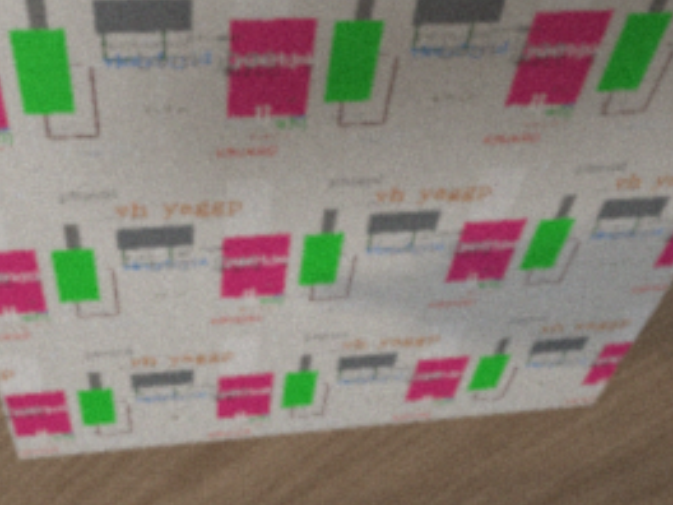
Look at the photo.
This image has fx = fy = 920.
Between the surface at (29, 442) and the surface at (602, 490), the distance is 0.256 metres.
The surface at (29, 442) appears at a camera distance of 0.299 metres.
Looking at the surface at (345, 87) and the surface at (105, 360), what sits nearer the lens is the surface at (345, 87).
Depth comparison of the surface at (602, 490) and the surface at (62, 284): the farther is the surface at (602, 490).
The surface at (472, 44) sits 0.209 metres from the camera.
